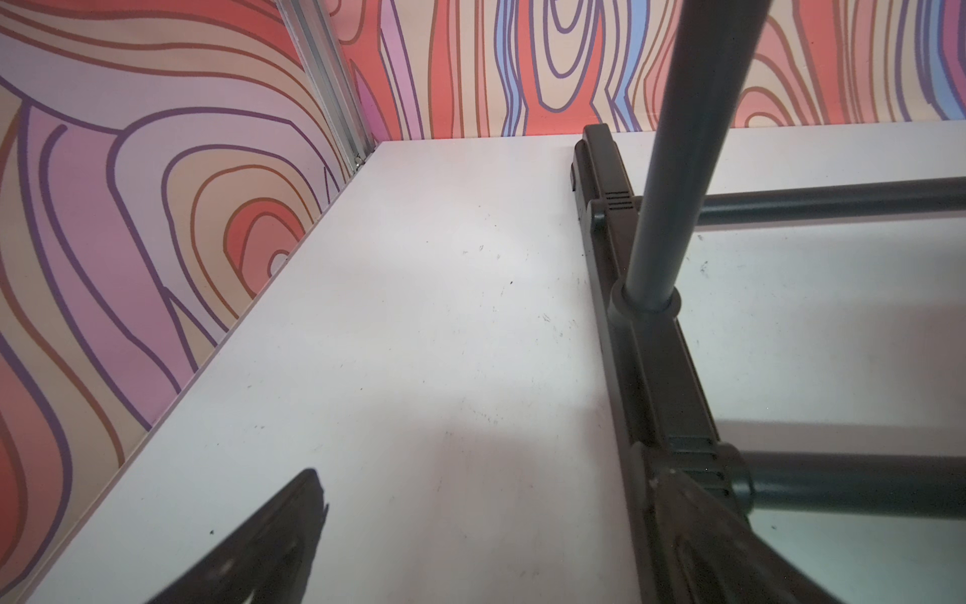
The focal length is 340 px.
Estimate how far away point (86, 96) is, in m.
0.21
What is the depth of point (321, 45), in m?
0.38
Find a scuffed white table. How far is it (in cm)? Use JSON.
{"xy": [417, 314], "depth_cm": 24.0}
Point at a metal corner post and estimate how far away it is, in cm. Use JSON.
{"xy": [328, 79], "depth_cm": 40.0}
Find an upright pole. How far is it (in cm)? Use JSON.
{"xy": [679, 157], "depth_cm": 10.9}
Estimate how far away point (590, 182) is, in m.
0.26
